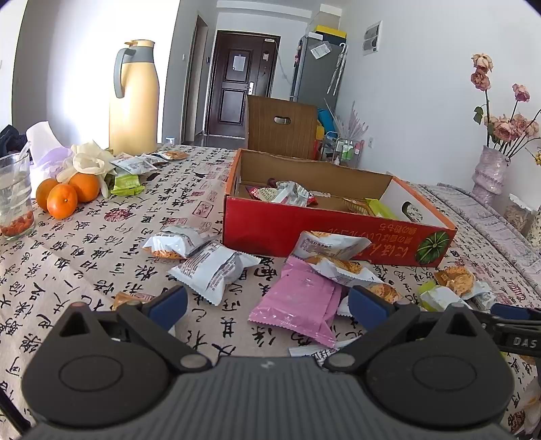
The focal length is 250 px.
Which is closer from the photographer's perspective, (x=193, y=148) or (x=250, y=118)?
(x=193, y=148)

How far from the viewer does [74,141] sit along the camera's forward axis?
94.51 inches

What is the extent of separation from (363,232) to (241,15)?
5043mm

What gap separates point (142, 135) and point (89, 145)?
207mm

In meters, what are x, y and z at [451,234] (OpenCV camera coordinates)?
(0.263, 0.013, 0.295)

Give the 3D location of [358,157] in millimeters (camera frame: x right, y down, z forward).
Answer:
(815, -612, 2129)

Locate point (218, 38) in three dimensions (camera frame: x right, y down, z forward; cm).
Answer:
(-92.7, -349.8, 372.4)

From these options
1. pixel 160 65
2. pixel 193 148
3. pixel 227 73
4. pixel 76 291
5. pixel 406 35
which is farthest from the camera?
pixel 227 73

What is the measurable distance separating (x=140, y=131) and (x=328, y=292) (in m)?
0.582

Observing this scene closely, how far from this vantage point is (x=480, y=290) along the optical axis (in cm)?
24.4

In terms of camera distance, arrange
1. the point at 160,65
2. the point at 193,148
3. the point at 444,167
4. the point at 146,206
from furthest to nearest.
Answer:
the point at 160,65 → the point at 444,167 → the point at 193,148 → the point at 146,206

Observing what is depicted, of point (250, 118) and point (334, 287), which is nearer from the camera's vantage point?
point (334, 287)

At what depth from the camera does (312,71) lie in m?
2.667

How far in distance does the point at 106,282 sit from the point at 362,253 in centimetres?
29.6

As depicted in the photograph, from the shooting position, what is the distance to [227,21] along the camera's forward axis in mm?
3512

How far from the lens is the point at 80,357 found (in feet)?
0.155

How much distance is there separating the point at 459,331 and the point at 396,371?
0.044 meters

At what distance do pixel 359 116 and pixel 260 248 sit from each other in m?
2.332

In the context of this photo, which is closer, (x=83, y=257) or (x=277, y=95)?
(x=83, y=257)

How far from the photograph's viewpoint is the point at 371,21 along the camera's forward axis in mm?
1777

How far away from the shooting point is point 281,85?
425.5 centimetres

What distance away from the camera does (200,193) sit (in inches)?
16.63

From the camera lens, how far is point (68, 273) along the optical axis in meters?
0.202
